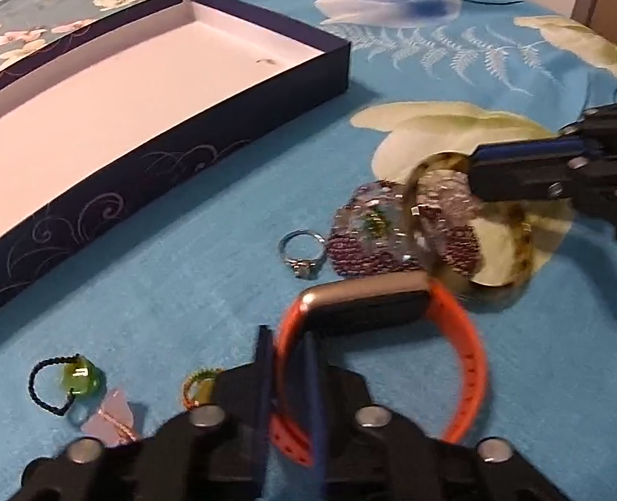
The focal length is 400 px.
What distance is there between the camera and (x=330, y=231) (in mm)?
163

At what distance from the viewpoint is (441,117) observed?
20.9 centimetres

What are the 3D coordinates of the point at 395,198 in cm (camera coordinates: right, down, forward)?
(3.4, -2.0, 15.0)

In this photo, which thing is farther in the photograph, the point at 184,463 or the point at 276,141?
the point at 276,141

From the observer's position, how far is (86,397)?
0.387ft

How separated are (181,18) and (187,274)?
25.2 cm

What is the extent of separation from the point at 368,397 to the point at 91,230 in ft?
0.433

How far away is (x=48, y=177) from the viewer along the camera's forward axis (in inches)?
7.08

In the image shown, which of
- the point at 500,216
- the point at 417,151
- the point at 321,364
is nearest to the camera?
the point at 321,364

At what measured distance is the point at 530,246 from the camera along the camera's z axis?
158mm

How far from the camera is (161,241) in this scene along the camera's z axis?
158 mm

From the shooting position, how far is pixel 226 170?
18.3cm

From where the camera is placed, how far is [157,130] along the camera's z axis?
200mm

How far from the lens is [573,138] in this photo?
134 millimetres

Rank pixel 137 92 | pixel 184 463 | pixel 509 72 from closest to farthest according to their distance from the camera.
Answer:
pixel 184 463, pixel 137 92, pixel 509 72

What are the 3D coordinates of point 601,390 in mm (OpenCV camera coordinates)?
(116, 56, 118)

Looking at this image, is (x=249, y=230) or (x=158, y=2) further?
(x=158, y=2)

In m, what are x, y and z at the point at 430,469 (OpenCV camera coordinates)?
(0.023, 0.040, 0.063)

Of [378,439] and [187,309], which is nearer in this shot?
[378,439]

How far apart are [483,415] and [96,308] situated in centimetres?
14.7

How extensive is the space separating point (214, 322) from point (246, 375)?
4.4cm

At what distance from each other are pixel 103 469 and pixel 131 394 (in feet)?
0.206

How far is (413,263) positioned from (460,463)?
0.280 ft
